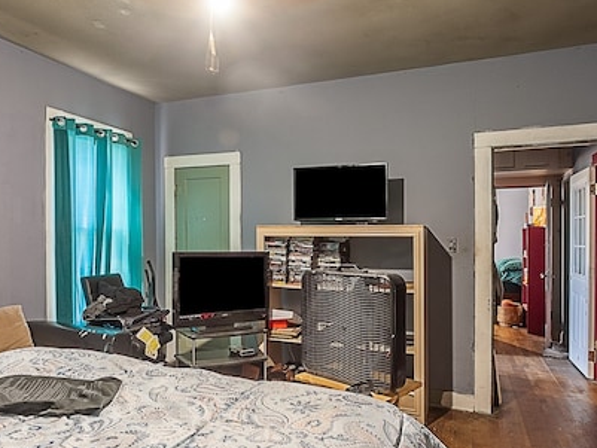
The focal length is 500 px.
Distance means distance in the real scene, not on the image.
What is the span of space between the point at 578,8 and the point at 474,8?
1.93 ft

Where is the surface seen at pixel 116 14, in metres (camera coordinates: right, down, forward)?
(-1.04, -1.20, 2.80)

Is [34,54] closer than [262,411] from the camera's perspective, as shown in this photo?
No

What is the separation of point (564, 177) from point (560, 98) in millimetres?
2981

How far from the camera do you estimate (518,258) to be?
950 cm

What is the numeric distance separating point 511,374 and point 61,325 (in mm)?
4113

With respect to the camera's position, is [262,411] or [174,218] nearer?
[262,411]

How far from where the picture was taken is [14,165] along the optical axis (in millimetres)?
3136

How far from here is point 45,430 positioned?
1294 millimetres

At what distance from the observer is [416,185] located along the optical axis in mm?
4050

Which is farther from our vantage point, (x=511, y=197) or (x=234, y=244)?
(x=511, y=197)

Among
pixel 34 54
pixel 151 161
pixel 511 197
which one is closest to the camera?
pixel 34 54

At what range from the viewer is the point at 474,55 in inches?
149

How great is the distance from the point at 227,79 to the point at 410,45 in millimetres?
1452

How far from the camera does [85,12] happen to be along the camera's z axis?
2.76 meters

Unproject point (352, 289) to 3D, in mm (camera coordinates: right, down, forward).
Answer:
(322, 409, 3165)

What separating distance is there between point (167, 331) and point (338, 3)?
247 centimetres

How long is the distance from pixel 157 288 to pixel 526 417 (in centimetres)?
320

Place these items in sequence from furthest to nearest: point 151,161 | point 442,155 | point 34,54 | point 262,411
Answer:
point 151,161
point 442,155
point 34,54
point 262,411

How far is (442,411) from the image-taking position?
3.86 metres

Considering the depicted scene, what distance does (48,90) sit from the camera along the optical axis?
11.3 ft

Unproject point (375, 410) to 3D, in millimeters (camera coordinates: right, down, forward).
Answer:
(239, 588, 1603)

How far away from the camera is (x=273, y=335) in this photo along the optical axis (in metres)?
3.88
